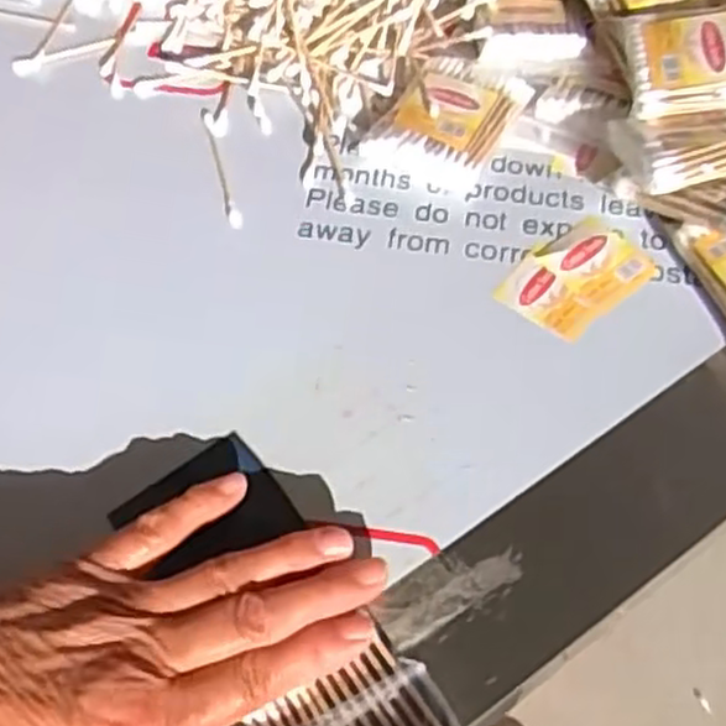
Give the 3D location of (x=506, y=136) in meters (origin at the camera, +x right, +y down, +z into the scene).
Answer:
(0.072, -0.113, 0.443)

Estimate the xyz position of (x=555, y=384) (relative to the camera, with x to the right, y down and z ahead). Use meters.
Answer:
(0.082, 0.009, 0.375)

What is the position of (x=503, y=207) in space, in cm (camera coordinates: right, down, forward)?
(6.8, -7.5, 42.8)

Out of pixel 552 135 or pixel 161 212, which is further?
pixel 161 212

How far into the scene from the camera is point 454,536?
34.3 centimetres

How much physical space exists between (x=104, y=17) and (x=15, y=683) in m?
0.37

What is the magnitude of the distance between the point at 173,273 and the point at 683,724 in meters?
0.56

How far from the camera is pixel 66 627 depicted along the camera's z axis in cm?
29.6

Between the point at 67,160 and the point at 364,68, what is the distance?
17.3cm

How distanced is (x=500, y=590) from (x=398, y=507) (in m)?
0.05

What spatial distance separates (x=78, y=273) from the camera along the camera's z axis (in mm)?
515

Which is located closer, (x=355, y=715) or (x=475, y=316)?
(x=355, y=715)

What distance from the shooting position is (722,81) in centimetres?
39.2

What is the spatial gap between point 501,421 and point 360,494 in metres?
0.07

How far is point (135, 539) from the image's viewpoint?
0.32 meters

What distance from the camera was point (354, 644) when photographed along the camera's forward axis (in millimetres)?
311

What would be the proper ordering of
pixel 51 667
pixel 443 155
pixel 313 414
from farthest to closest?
1. pixel 443 155
2. pixel 313 414
3. pixel 51 667

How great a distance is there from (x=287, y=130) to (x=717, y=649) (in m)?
0.58

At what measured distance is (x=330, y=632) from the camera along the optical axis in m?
0.31

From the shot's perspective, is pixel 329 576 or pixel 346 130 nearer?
pixel 329 576

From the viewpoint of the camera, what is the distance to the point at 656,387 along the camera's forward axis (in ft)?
1.23

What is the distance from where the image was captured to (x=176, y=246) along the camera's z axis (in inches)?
19.73

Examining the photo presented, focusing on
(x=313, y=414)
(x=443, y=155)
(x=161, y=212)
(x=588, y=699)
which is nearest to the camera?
(x=313, y=414)
